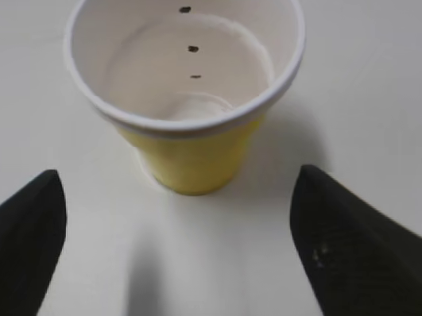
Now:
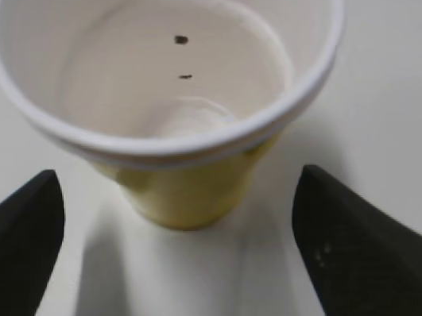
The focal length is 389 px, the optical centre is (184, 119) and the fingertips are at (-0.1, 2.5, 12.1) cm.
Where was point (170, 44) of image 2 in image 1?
[184, 51]
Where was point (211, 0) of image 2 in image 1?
[216, 20]
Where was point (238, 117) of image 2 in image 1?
[233, 105]
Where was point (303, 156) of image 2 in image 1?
[289, 139]
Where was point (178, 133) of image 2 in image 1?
[188, 119]
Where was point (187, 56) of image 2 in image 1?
[197, 61]
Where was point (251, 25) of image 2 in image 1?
[245, 39]
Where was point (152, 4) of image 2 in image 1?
[173, 22]
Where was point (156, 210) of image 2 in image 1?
[172, 176]
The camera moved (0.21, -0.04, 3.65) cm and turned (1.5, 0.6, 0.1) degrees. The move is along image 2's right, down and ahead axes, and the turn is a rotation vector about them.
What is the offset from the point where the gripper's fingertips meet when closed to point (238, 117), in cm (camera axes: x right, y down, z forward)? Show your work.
Match in image 1: (233, 105)
Lens distortion: small
Without the rotation = (233, 105) rotated by (-1.5, -0.6, -0.1) degrees = (229, 115)
Disparity in x = 229 - 238 = -9 px, too small to triangulate
Depth: about 15.0 cm
Right of the camera = (x - centre x) * depth / focal length = (238 - 184) * 15.0 / 389 = 2.1 cm
Down from the camera = (y - centre y) * depth / focal length = (117 - 119) * 15.0 / 389 = -0.1 cm
Offset = (right, down, depth) - fingertips = (2.1, -0.1, 15.0) - (-0.1, 2.5, 12.1) = (2.2, -2.6, 2.9) cm
Between the fingers? no
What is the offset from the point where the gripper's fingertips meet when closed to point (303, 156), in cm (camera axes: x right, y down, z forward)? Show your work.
Match in image 1: (289, 139)
Lens distortion: small
Without the rotation = (289, 139) rotated by (-1.5, -0.6, -0.1) degrees = (285, 149)
Disparity in x = 285 - 303 = -18 px
Pixels from centre = 285 - 184 = 101 px
Depth = (focal length * move right - pixels from centre * move ahead) / disparity = (389 * 0.21 - 101 * 3.65) / (-18) = (81.69 - 368.65) / (-18) = -286.96 / (-18) = 15.9 cm
Right of the camera = (x - centre x) * depth / focal length = (303 - 184) * 15.9 / 389 = 4.9 cm
Down from the camera = (y - centre y) * depth / focal length = (156 - 119) * 15.9 / 389 = 1.5 cm
Offset = (right, down, depth) - fingertips = (4.9, 1.5, 15.9) - (-0.1, 2.5, 12.1) = (5.0, -1.0, 3.8) cm
Between the fingers? no
